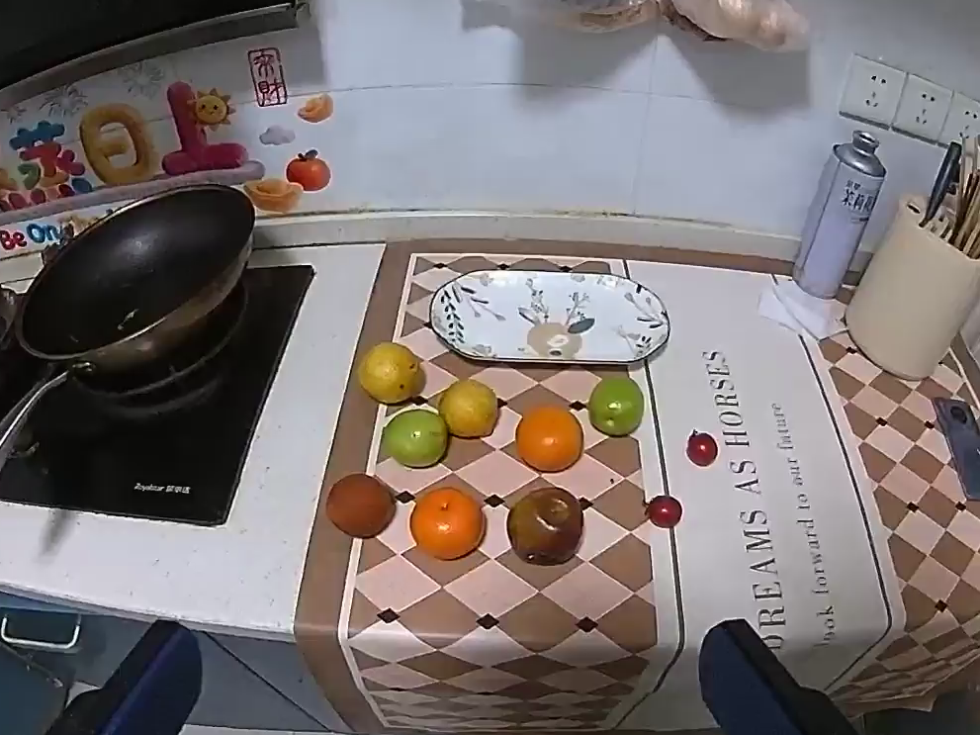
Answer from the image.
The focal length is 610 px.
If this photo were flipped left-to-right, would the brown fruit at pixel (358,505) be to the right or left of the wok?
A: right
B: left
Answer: B
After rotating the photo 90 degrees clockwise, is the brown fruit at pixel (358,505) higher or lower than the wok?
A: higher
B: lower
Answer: B
